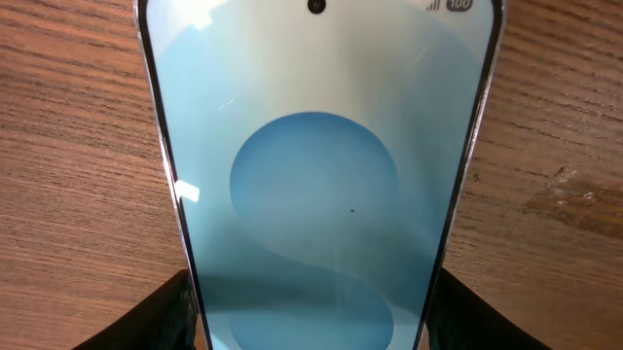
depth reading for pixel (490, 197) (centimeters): 9.6
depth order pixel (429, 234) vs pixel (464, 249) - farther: pixel (464, 249)
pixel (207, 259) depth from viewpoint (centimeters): 8.2
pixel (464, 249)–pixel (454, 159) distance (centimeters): 4.7
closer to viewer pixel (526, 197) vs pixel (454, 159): pixel (454, 159)
